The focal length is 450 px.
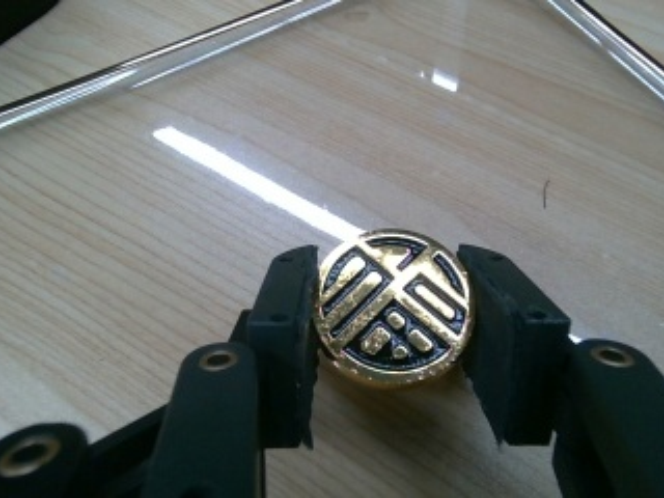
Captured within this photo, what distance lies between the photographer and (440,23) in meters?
0.170

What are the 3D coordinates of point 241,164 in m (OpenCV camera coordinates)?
(-0.028, -0.026, 0.143)

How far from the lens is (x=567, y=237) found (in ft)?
0.412

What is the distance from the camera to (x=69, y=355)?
0.385 feet

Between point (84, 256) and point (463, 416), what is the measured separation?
0.366ft

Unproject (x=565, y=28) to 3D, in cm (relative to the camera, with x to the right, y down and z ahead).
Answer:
(8.8, -8.3, 16.5)

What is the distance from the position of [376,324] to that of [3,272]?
4.50 inches

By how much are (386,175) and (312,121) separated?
0.107ft

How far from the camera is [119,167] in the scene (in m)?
0.145

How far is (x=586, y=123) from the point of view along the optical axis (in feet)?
0.473

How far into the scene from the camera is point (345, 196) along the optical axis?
5.34 inches

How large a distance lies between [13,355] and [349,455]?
0.090 meters

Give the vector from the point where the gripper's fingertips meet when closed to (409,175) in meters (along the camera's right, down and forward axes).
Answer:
(0.011, -0.029, 0.026)

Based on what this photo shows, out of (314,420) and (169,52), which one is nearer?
(314,420)

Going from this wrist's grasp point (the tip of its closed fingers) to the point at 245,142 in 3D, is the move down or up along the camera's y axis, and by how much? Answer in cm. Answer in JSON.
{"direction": "up", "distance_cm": 4.1}

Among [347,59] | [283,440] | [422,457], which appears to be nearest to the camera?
[283,440]

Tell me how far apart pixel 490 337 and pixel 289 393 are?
0.112 ft

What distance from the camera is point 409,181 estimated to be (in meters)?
0.137

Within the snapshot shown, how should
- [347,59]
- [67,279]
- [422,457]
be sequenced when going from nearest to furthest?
[422,457]
[67,279]
[347,59]

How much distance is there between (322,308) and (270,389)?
16mm

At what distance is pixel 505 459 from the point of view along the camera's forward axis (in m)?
0.101

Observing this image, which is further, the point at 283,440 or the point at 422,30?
the point at 422,30

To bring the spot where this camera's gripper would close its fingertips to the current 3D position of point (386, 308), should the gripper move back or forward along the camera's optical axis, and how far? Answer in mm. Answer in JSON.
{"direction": "back", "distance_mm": 36}

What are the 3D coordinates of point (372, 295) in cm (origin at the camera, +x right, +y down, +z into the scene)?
(0.7, 0.8, 7.7)

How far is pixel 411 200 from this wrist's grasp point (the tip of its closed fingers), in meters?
0.032

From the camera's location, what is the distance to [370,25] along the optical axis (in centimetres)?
17.0
